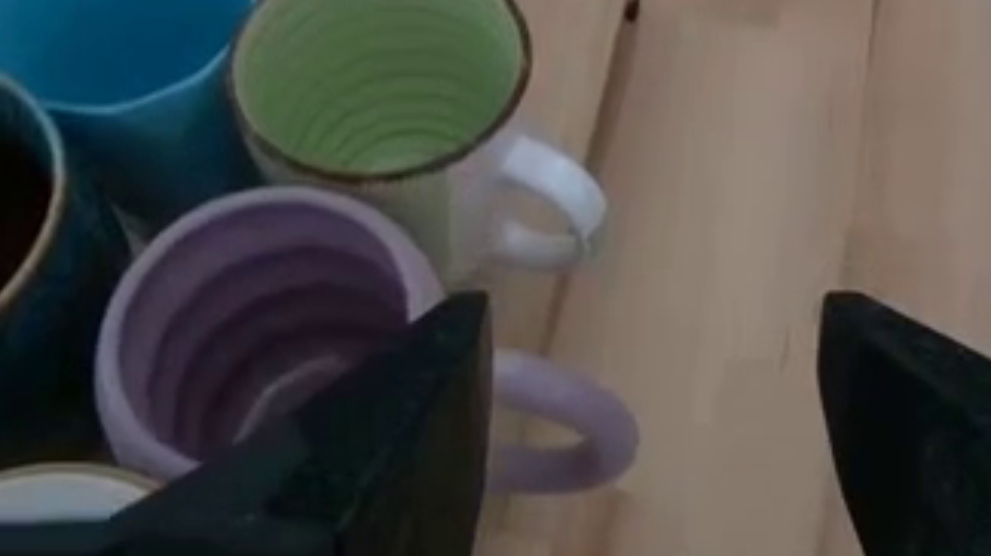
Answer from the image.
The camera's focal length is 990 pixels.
Quick one: lateral offset from the jaws to the green mug near <380, 59>? Roughly is fine.
Left 76 mm.

Test item: indicate whether the purple mug near <285, 282> is located left or right of the gripper.
Left.

What's the left-right separation from the fingertips to the blue mug near <102, 13>? Roughly is fine.
Left 176 mm.

